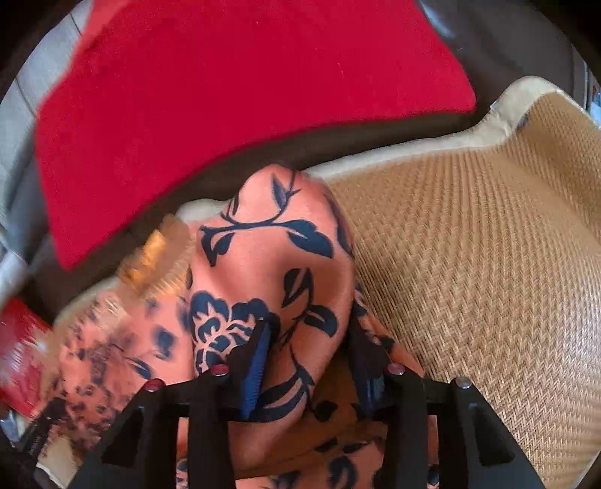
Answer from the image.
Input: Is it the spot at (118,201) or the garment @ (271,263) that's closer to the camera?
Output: That's the garment @ (271,263).
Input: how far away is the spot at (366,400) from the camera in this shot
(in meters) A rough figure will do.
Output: It's roughly 0.07 meters from the lens.
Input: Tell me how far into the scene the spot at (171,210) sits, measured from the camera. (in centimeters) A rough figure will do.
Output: 29 centimeters.
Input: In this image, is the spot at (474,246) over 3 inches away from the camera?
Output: yep
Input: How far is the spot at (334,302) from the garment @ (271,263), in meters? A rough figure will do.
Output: Best guess: 0.04 meters.
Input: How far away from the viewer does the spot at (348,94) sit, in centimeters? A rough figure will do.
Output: 24 centimeters.
